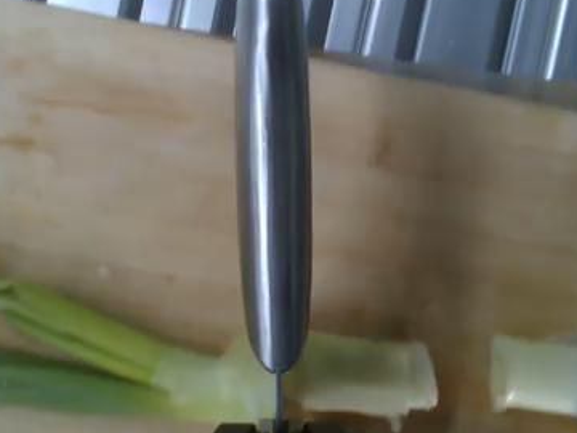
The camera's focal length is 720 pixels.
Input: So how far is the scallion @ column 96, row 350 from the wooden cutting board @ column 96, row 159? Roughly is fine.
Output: 8 cm
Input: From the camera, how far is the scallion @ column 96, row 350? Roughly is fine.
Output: 28 cm
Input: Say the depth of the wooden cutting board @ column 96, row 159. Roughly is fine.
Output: 29 cm
